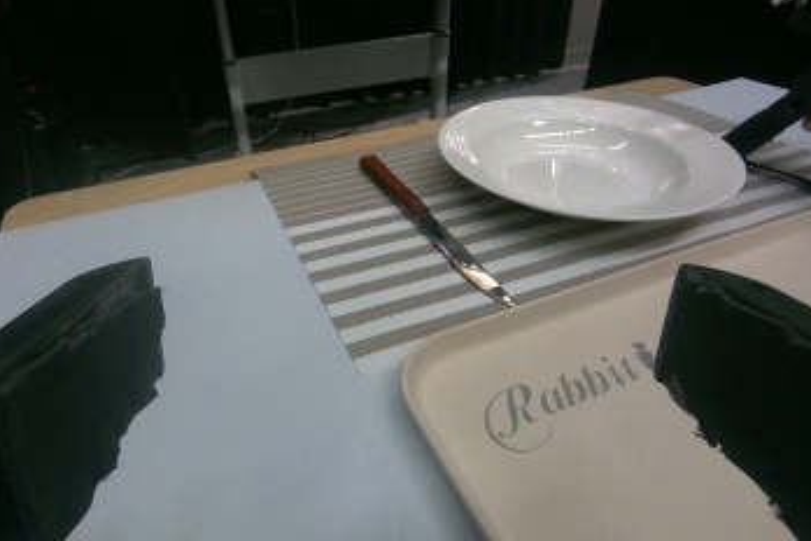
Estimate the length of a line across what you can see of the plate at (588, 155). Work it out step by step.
Actual span ≈ 20.7 cm
Opposite edges: (438, 138), (745, 179)
Span in pixels = √((745 − 438)² + (179 − 138)²) = 310 px
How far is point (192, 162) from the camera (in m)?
1.73
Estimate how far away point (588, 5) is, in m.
2.50
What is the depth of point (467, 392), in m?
0.24
